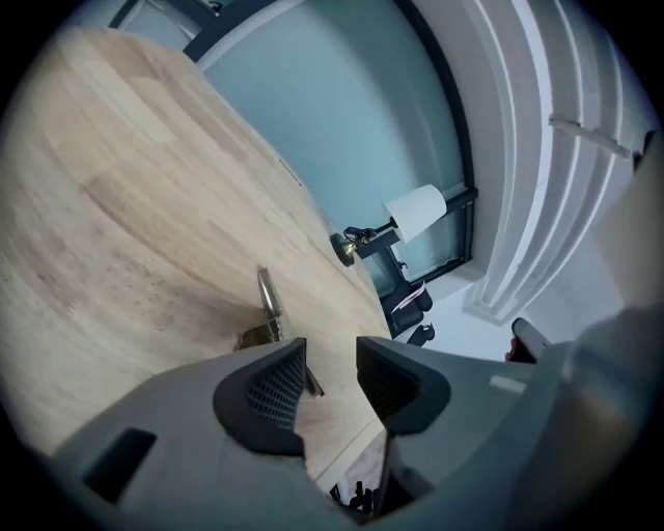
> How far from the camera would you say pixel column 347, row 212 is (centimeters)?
107.1
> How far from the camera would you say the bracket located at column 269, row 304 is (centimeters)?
16.6
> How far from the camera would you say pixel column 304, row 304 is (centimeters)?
23.4
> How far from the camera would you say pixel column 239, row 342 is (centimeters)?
12.1
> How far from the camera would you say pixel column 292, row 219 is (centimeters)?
33.8
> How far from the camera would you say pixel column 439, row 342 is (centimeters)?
202.4
